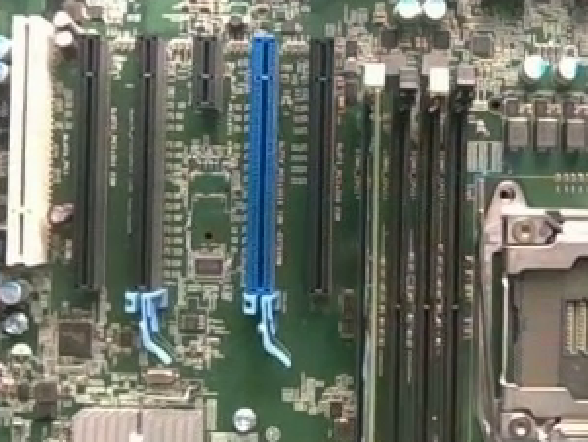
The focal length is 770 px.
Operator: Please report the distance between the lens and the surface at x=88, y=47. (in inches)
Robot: 10.8
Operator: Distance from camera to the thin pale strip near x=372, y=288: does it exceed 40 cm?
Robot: Nope.
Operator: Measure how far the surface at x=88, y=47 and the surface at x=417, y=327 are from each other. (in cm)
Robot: 15.2
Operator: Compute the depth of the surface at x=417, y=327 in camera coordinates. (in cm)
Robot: 27.4
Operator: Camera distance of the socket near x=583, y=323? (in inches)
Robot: 10.7
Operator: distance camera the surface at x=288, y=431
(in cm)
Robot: 28.0
